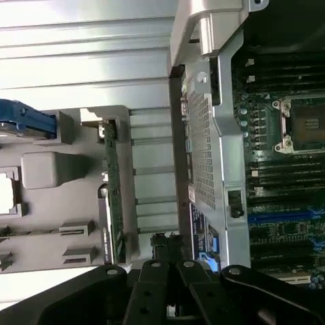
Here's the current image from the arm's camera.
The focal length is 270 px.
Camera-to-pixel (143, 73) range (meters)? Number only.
0.350
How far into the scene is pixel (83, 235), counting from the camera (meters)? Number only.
0.323
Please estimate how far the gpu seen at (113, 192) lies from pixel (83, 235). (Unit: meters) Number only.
0.082
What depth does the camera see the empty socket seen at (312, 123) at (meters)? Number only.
0.348
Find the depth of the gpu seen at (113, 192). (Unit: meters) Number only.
0.287
